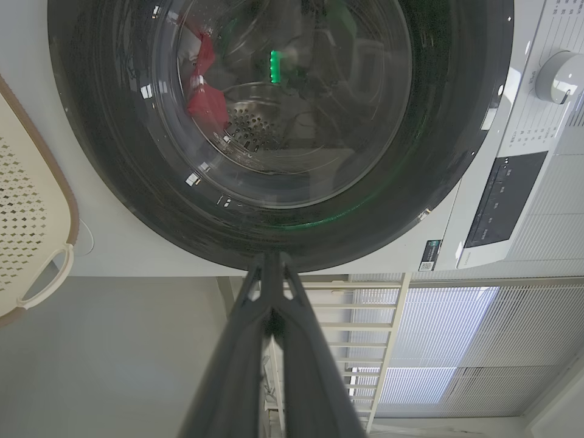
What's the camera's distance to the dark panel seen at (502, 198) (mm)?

406 mm.

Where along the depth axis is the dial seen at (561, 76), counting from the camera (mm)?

314 mm.

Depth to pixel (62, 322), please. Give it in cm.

53.9 cm.

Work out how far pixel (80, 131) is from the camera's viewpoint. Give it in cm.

31.5 cm.

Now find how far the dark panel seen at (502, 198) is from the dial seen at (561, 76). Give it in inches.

6.0 in.

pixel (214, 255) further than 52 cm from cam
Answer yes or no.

No.

